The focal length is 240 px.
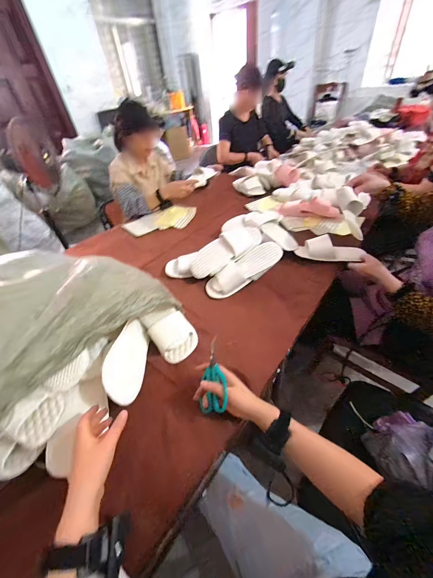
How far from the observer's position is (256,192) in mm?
1284

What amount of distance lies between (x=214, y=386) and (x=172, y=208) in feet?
2.934

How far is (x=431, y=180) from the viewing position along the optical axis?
1117 millimetres

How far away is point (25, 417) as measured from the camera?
442 millimetres

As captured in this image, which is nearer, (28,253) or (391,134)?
(28,253)

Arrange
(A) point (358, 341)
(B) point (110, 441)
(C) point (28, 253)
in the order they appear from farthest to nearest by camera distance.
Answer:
(A) point (358, 341)
(C) point (28, 253)
(B) point (110, 441)

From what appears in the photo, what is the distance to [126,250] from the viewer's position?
1025 millimetres

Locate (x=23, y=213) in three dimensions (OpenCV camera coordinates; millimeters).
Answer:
(-1597, -627, 1987)

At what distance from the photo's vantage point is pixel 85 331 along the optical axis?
1.610 feet

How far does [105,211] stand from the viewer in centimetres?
141.9

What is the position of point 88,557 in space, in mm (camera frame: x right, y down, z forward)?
(-153, 321, 287)

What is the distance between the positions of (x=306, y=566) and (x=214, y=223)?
1.026 metres

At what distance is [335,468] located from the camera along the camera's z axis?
398 millimetres

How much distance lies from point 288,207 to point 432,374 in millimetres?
813

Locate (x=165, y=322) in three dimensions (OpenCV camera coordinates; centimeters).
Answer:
(-13.5, 8.7, 63.5)

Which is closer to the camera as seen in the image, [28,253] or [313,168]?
[28,253]

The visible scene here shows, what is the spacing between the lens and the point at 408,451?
587mm

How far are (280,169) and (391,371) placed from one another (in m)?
1.124

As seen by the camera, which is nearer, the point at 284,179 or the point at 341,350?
the point at 341,350

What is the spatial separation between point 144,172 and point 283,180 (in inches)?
31.18

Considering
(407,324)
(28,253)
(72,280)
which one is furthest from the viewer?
(407,324)

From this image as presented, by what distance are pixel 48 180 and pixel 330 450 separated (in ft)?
7.516

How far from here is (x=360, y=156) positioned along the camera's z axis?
1.738 meters
